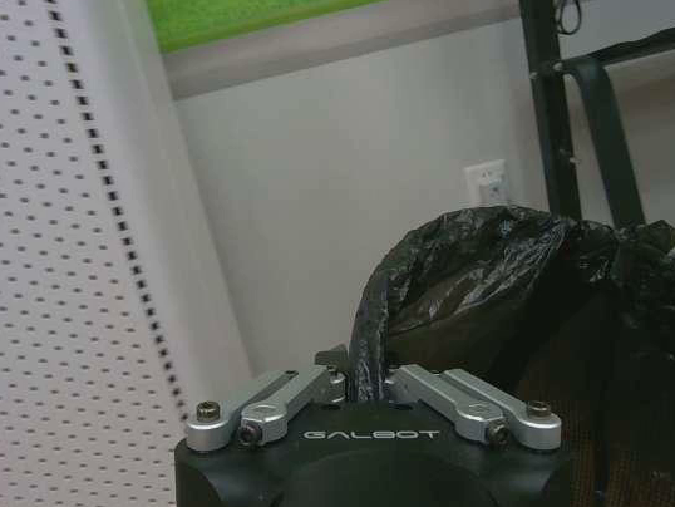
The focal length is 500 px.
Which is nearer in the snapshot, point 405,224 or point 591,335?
point 591,335

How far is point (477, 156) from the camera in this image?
39.13 inches

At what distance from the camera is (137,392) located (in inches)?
18.57

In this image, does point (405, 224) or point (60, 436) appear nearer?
point (60, 436)

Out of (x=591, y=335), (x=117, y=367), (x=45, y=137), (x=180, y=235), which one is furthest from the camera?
(x=180, y=235)

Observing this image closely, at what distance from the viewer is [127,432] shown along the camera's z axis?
0.479m

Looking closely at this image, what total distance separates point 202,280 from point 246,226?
0.393m

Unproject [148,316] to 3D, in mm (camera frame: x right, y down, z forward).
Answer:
(-179, 60, 464)

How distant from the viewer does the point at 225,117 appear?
940 mm

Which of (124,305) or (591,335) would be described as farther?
(124,305)

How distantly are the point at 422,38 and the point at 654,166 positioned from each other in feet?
1.835

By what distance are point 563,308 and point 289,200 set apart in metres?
0.749

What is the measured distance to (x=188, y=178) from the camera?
671 millimetres

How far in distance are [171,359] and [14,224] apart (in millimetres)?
186

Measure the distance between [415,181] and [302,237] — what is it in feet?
0.836

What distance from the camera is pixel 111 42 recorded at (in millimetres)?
449

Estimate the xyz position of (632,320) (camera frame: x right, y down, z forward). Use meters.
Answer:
(0.168, 0.038, 0.282)

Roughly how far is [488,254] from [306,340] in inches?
32.31

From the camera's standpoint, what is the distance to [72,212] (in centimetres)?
43.2

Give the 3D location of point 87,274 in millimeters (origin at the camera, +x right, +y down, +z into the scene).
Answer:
(-228, 19, 444)

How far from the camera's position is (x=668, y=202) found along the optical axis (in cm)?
105.0

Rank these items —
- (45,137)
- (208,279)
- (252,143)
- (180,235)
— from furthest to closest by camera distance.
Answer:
1. (252,143)
2. (208,279)
3. (180,235)
4. (45,137)

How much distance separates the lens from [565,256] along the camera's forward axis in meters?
0.276
